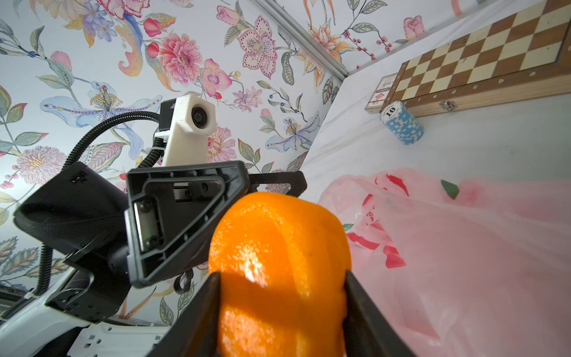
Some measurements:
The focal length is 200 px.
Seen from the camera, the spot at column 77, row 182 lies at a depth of 6.7 inches.
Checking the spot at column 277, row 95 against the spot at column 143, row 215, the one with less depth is the spot at column 143, row 215.
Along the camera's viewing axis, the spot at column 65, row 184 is 6.5 inches out.
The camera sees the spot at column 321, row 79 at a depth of 29.8 inches.
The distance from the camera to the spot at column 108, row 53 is 21.1 inches.
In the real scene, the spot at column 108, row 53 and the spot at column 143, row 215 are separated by 25.3 inches, point to point.
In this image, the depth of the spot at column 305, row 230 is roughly 3.0 inches.
